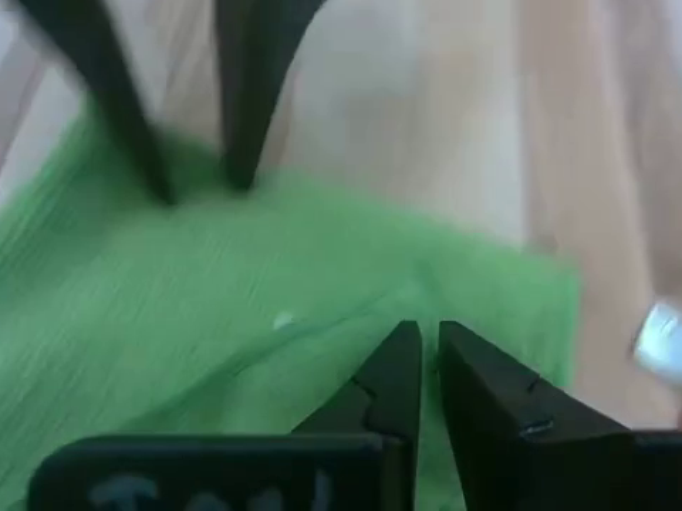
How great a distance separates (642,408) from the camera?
0.133 metres

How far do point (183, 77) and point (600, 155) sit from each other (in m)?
0.162

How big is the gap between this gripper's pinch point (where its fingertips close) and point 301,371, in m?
0.040

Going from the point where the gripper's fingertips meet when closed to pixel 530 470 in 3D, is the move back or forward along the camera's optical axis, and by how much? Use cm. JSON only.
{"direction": "back", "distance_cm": 4.9}

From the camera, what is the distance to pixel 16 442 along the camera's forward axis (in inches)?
4.68

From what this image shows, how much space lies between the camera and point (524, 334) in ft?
0.453

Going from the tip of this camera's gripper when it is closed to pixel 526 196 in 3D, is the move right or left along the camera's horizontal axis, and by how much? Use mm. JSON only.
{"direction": "right", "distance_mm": 47}

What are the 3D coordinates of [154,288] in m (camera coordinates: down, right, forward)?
(0.009, -0.052, 0.135)

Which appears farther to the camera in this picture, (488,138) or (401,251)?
(488,138)

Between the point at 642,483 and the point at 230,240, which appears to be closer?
the point at 642,483

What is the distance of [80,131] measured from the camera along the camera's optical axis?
155 mm

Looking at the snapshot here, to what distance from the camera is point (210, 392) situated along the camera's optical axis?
126 millimetres

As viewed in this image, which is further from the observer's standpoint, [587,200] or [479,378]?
[587,200]

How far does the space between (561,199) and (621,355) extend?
5.8cm

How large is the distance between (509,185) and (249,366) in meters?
0.109

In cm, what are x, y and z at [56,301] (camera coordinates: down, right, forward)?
(1.3, -7.7, 13.2)

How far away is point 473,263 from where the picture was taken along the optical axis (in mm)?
148

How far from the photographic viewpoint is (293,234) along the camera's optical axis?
14.7 cm

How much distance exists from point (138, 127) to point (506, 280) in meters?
0.115

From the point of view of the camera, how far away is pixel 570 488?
48 millimetres

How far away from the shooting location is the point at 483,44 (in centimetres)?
19.0

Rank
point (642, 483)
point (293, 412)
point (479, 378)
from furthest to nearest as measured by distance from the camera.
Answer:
point (293, 412) → point (479, 378) → point (642, 483)

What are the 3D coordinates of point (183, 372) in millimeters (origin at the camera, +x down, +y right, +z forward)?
(31, -41, 127)

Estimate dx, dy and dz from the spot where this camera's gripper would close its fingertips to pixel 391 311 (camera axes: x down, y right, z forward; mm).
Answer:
(-2, -5, 31)

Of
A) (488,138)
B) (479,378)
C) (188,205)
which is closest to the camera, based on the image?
(479,378)

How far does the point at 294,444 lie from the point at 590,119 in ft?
0.617

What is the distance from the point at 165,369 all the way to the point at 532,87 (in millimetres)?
169
